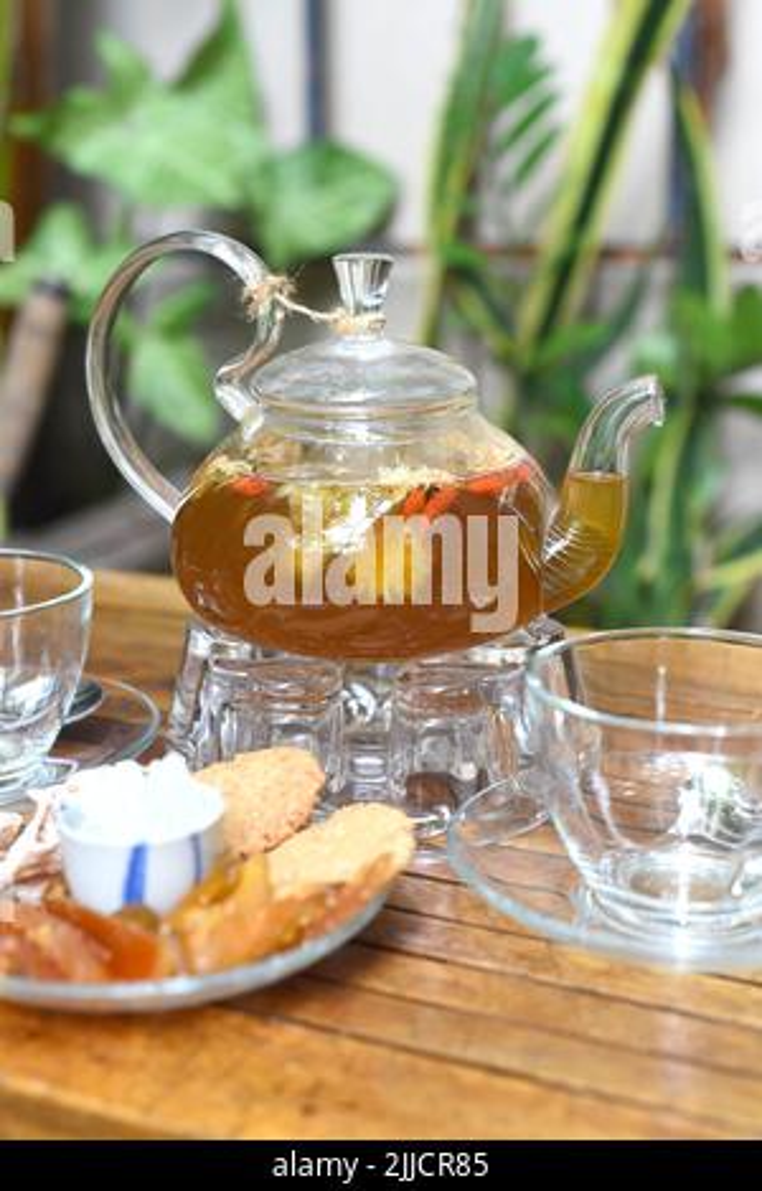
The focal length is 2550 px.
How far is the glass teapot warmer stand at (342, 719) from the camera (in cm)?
89.1
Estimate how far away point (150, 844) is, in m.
0.758
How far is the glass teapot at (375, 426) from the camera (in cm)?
87.0
